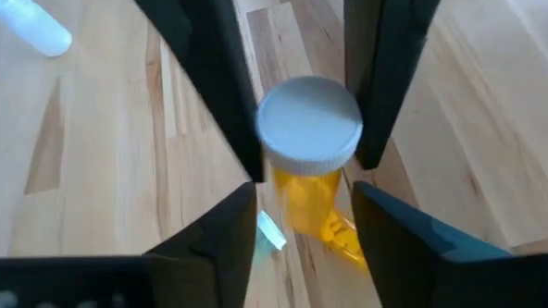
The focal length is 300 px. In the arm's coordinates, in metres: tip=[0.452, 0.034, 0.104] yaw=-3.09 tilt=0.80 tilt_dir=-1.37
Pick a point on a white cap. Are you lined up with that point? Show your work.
White cap: at (308, 117)
Spot straight below the gripper: (309, 192)
Offset right in the picture ≈ 0.002 m
Offset up in the picture ≈ 0.009 m
Picture right, in the arm's axes = (cos(yaw), sin(yaw)) = (cos(-3.09), sin(-3.09)) = (-0.999, -0.052)
Picture up, in the arm's axes = (-sin(yaw), cos(yaw)) = (0.052, -0.999)
Move = offset right * picture right + offset up * picture up = 0.002 * (-0.999, -0.052) + 0.009 * (0.052, -0.999) = (-0.002, -0.009) m
New position = tip + move = (0.452, 0.034) + (-0.002, -0.009) = (0.450, 0.025) m
Distance to move = sqrt((-0.002)^2 + (-0.009)^2) = 0.009 m
Lined up (within 0.02 m)? 0.009 < 0.02, so yes
